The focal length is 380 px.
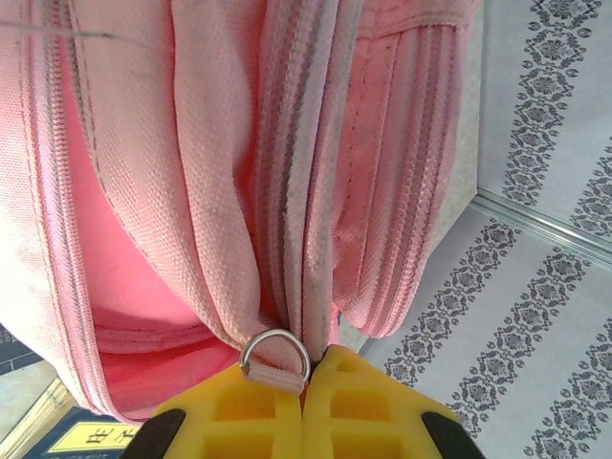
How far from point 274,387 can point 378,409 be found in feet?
0.065

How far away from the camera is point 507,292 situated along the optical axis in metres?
0.759

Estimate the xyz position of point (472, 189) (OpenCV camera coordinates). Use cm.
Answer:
(34.9, -8.6, 75.5)

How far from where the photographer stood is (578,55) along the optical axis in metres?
0.458

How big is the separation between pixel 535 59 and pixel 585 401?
565 millimetres

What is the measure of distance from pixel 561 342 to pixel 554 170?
31.6 centimetres

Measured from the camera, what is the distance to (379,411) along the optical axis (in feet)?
0.231

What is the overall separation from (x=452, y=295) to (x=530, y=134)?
1.147 feet

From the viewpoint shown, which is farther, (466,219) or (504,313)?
(466,219)

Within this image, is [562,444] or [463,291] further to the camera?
[463,291]

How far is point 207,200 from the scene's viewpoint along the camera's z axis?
0.069 meters

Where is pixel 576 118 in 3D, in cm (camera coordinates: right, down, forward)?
(39.7, -16.4, 53.3)

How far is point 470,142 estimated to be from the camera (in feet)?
2.014

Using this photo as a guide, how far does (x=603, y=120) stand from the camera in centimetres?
50.7

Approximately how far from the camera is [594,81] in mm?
472

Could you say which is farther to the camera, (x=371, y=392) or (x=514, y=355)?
(x=514, y=355)

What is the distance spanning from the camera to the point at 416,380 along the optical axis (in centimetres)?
74.7
